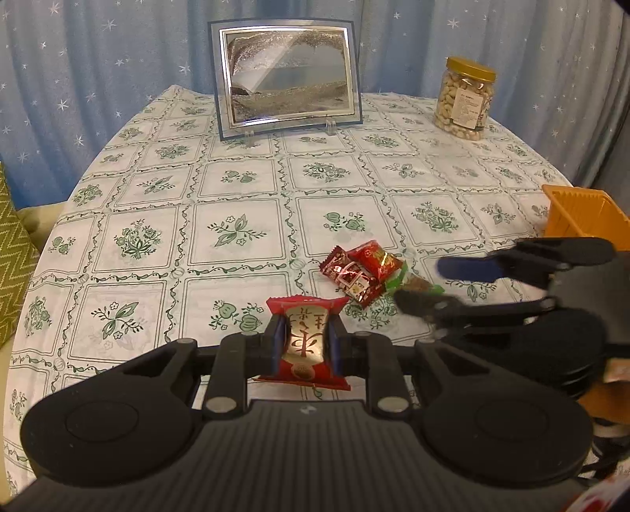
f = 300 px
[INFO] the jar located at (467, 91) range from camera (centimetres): 39
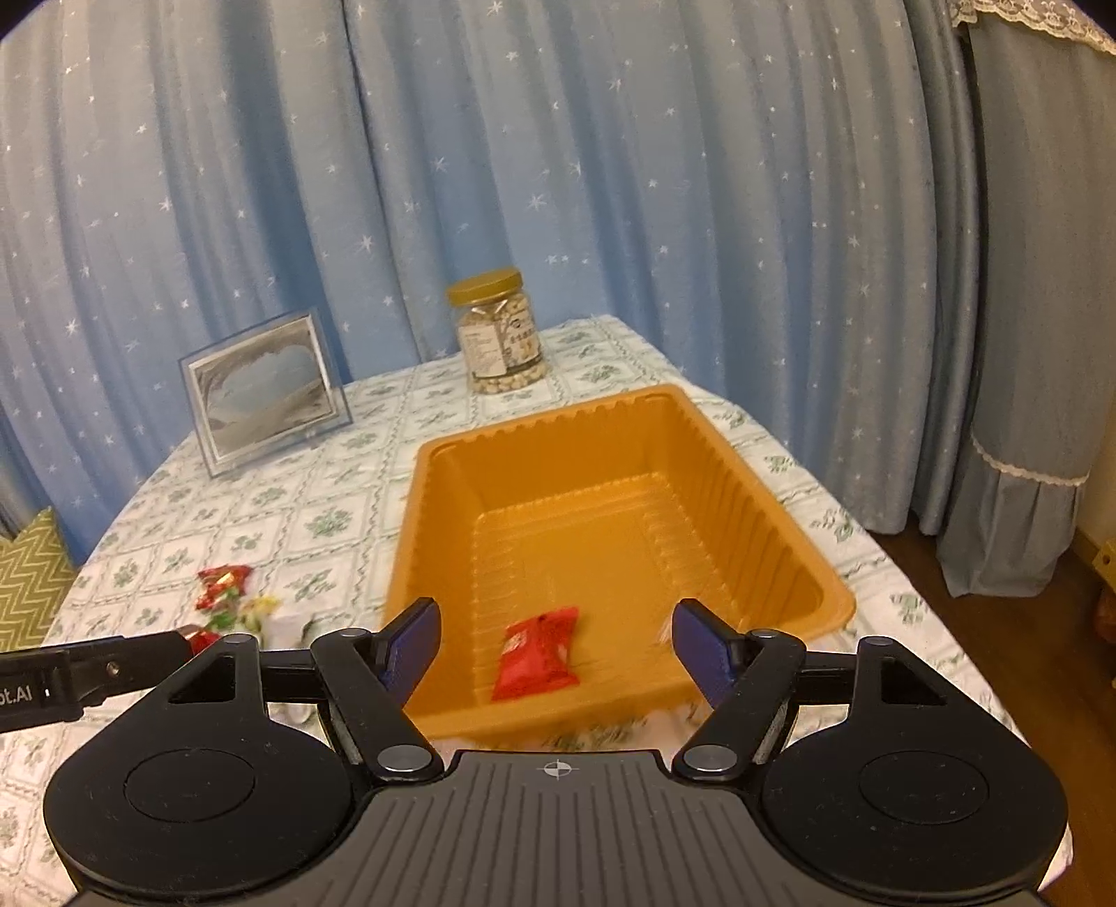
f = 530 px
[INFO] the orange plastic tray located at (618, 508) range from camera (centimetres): 39
